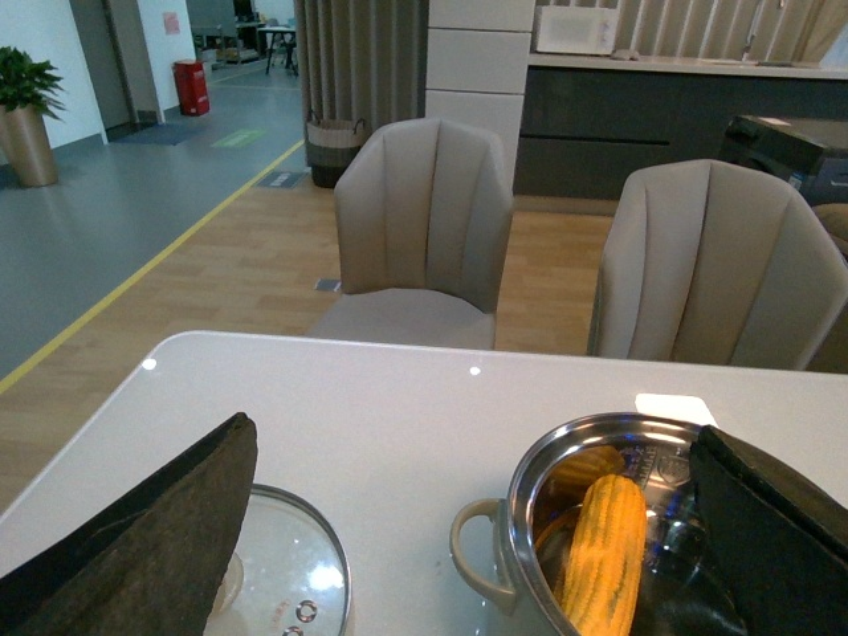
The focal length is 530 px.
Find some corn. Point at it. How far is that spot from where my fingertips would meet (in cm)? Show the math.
Where the fingertips would meet: pixel (469, 437), depth ≈ 10.2 cm
Corn: pixel (602, 573), depth ≈ 36.4 cm
Ahead = object depth − fingertip depth = 36.4 − 10.2 = 26.2 cm
Right of the fingertips ≈ 11.6 cm
Down from the fingertips ≈ 15.0 cm
Distance = √(ahead² + right² + down²) = √(26.2² + 11.6² + 15.0²) = 32.3 cm
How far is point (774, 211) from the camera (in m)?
1.052
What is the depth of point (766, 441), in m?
0.635
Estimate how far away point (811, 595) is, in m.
0.073
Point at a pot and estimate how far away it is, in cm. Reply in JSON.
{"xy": [684, 599], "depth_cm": 40.3}
